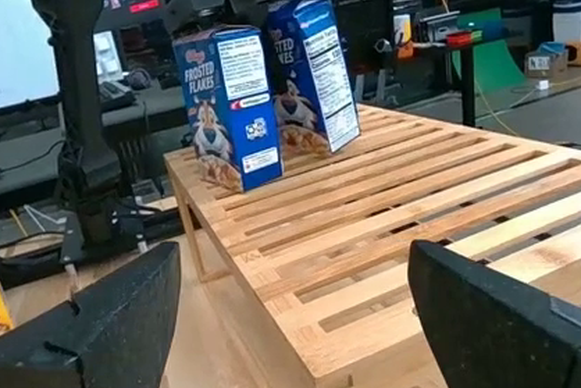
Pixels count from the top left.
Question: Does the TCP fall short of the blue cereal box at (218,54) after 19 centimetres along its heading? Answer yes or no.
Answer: Yes

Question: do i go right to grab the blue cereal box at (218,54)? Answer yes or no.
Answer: No

